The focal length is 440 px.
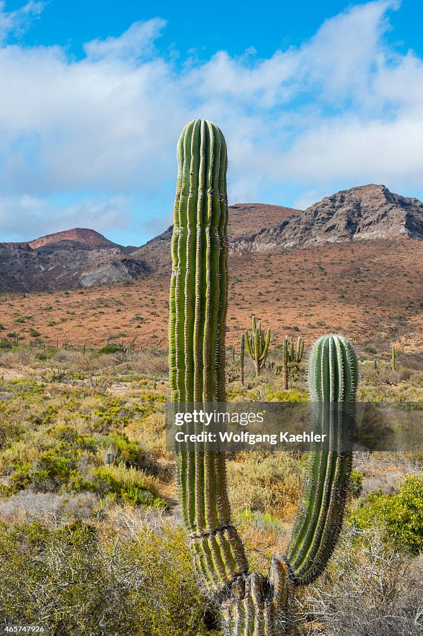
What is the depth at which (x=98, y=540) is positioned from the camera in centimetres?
377

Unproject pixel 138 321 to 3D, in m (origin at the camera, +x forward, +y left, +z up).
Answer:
(40.08, 6.68, -0.34)

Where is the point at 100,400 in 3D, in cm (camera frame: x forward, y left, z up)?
(1185, 300, -223)

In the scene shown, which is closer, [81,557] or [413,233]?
[81,557]

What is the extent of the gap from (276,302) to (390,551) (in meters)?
42.0

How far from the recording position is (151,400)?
12901mm

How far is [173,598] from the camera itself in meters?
2.98

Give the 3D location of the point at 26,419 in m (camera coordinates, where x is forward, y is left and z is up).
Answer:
(9.31, 3.92, -2.15)

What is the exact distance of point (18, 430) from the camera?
799 centimetres

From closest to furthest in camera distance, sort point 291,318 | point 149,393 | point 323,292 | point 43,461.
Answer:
point 43,461, point 149,393, point 291,318, point 323,292

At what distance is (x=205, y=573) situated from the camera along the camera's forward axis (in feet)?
10.3

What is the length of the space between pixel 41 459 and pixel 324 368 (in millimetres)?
4550

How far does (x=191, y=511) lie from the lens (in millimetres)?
3323

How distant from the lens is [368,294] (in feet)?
149

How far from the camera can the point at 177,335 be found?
138 inches

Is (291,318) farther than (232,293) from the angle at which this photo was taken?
No

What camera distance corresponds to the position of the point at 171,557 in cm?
327

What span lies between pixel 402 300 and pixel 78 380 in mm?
36348

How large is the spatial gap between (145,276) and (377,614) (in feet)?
202

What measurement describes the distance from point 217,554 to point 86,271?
78.3m

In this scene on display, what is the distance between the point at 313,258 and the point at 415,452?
54.3 metres

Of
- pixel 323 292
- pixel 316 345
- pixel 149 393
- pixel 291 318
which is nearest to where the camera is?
pixel 316 345
